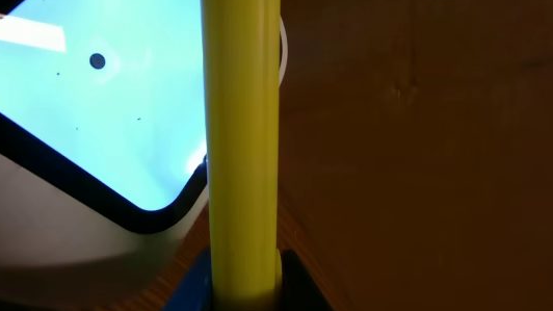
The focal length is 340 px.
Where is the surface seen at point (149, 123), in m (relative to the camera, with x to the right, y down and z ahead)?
(-0.036, -0.009, 0.092)

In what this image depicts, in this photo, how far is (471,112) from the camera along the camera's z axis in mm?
204

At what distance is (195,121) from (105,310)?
0.328ft

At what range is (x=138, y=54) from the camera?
88 millimetres

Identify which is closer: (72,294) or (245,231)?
(245,231)

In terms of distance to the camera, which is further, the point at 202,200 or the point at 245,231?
the point at 202,200

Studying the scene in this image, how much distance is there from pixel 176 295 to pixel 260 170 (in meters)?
0.030

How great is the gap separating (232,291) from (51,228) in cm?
4.4

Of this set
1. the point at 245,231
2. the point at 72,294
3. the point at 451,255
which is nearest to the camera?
the point at 245,231

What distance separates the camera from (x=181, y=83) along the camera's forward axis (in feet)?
0.330

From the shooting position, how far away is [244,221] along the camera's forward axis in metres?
0.066

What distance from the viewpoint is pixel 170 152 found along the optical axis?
0.098 metres

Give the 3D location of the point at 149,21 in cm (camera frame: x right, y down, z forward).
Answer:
(-3.5, -3.7, 8.9)

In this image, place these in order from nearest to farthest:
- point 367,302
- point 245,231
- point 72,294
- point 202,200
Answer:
point 245,231 → point 72,294 → point 202,200 → point 367,302

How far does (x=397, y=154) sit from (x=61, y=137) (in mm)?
214

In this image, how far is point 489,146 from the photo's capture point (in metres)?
0.217

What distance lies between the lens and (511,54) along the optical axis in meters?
0.175

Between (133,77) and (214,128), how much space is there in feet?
0.132

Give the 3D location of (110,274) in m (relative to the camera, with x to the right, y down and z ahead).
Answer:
(-0.046, 0.033, 0.090)

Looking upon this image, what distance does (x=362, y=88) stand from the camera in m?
0.211

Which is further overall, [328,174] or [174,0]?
[328,174]

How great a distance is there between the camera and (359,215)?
0.987 ft

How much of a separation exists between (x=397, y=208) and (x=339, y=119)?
0.325ft
